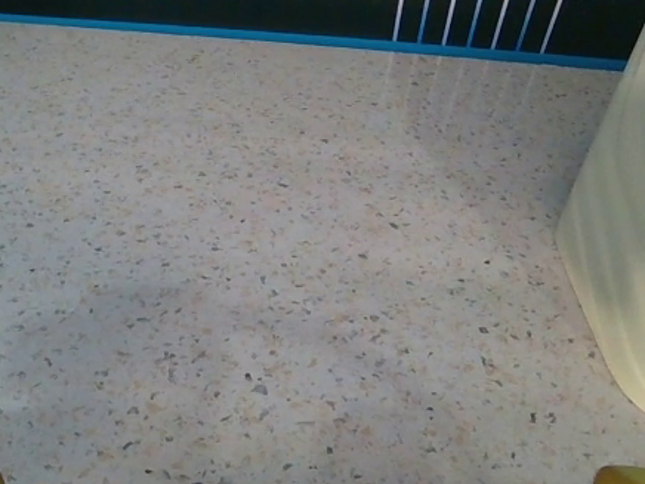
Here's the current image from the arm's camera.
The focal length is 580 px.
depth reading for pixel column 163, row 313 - 8.6 inches
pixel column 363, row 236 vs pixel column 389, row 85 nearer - pixel column 363, row 236
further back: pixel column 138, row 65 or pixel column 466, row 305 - pixel column 138, row 65
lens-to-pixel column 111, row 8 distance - 17.3 inches
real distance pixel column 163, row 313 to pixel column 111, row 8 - 12.4 inches
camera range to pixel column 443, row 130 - 13.2 inches
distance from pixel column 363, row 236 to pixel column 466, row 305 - 2.2 inches
